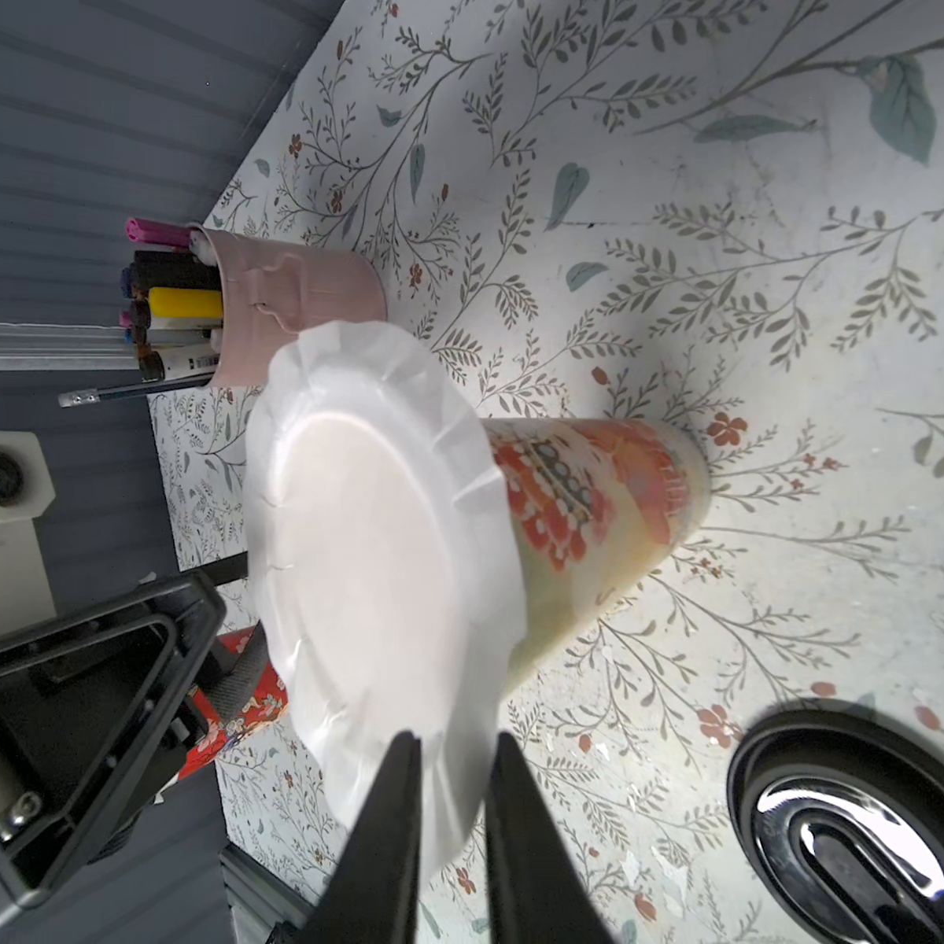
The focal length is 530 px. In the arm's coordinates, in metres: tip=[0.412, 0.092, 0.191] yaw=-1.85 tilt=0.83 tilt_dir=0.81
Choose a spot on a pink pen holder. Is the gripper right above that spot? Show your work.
Pink pen holder: at (289, 286)
Where the gripper would land: (462, 765)
Error right in the picture ≈ -0.247 m
Error up in the picture ≈ 0.125 m
Picture right, in the arm's axes = (cos(yaw), sin(yaw)) = (cos(-1.85), sin(-1.85)) = (-0.276, -0.961)
Picture up, in the arm's axes = (-sin(yaw), cos(yaw)) = (0.961, -0.276)
Move = error right * picture right + error up * picture up = -0.247 * (-0.276, -0.961) + 0.125 * (0.961, -0.276) = (0.188, 0.203) m
Target = tip + move = (0.412, 0.092) + (0.188, 0.203) = (0.600, 0.295) m
Distance to move = sqrt(0.188^2 + 0.203^2) = 0.277 m
Lined up (within 0.02 m)? 0.277 >= 0.02, so no
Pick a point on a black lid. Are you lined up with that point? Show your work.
Black lid: at (877, 850)
Where the gripper would land: (462, 765)
Error right in the picture ≈ 0.047 m
Error up in the picture ≈ -0.089 m
Picture right, in the arm's axes = (cos(yaw), sin(yaw)) = (cos(-1.85), sin(-1.85)) = (-0.276, -0.961)
Picture up, in the arm's axes = (-sin(yaw), cos(yaw)) = (0.961, -0.276)
Move = error right * picture right + error up * picture up = 0.047 * (-0.276, -0.961) + (-0.089) * (0.961, -0.276) = (-0.099, -0.021) m
Target = tip + move = (0.412, 0.092) + (-0.099, -0.021) = (0.313, 0.071) m
Distance to move = sqrt((-0.099)^2 + (-0.021)^2) = 0.101 m
Lined up (within 0.02 m)? 0.101 >= 0.02, so no
